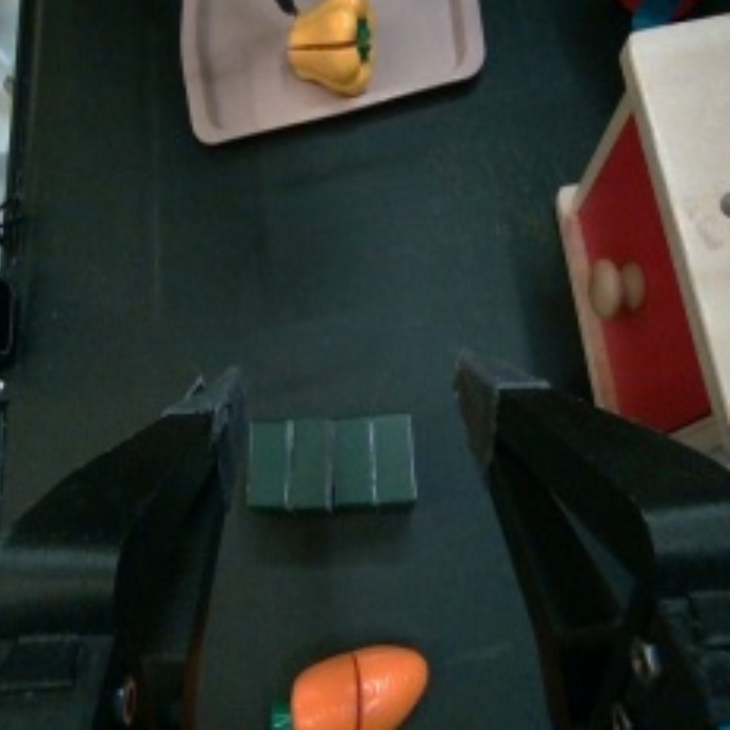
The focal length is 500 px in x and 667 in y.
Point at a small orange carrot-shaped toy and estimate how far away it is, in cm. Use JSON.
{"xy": [374, 687], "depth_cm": 23.3}
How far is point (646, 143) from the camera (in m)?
0.224
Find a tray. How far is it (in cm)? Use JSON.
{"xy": [238, 80], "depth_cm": 38.2}
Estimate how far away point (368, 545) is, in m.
0.278
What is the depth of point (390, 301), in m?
0.320
